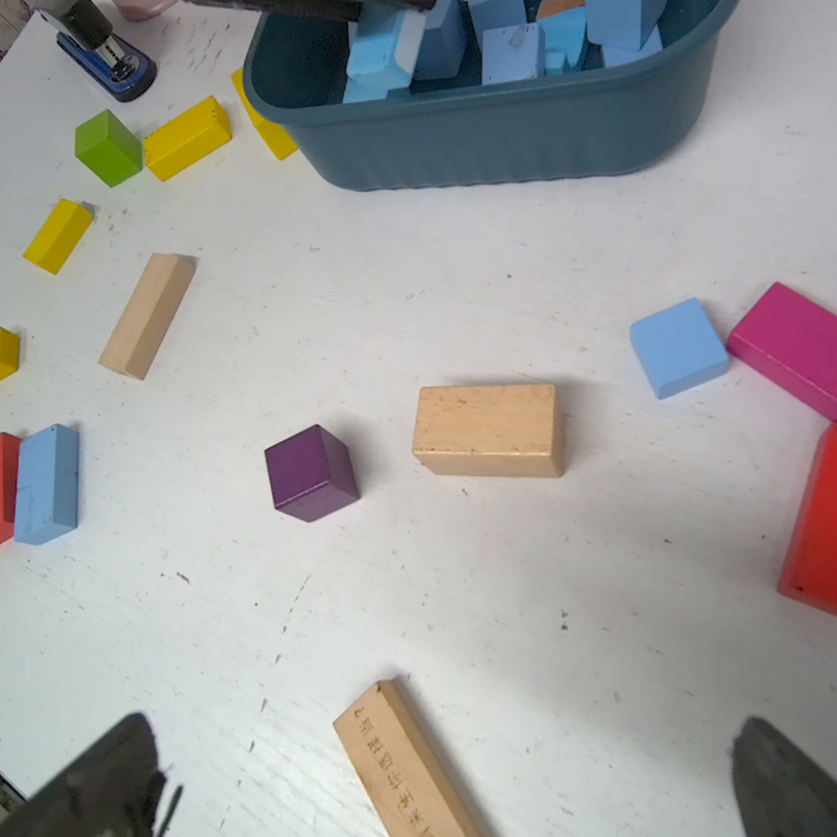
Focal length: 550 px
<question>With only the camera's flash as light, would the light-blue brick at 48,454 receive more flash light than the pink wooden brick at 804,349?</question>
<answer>no</answer>
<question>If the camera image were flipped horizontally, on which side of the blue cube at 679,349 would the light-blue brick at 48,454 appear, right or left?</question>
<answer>right</answer>
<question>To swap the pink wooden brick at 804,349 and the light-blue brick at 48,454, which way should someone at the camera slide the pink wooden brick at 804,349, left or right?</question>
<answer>left</answer>
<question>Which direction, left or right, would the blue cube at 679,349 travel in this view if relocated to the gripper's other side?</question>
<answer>left</answer>
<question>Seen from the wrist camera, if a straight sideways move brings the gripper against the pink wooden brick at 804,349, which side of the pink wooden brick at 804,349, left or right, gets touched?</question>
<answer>left</answer>
